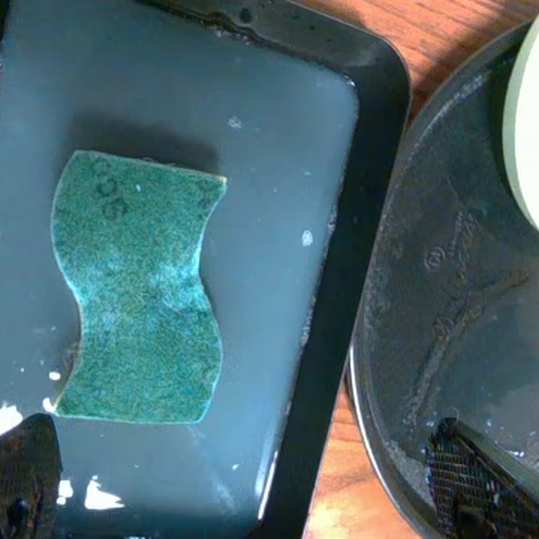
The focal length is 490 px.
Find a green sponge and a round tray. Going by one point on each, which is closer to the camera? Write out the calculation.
Green sponge: at (132, 207), depth ≈ 20.7 cm
Round tray: at (502, 343), depth ≈ 30.2 cm
Depths: 20.7 < 30.2
Answer: green sponge
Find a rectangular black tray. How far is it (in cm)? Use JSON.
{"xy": [219, 87], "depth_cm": 23.8}
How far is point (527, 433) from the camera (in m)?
0.316
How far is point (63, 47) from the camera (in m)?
0.216
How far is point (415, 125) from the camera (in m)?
0.258
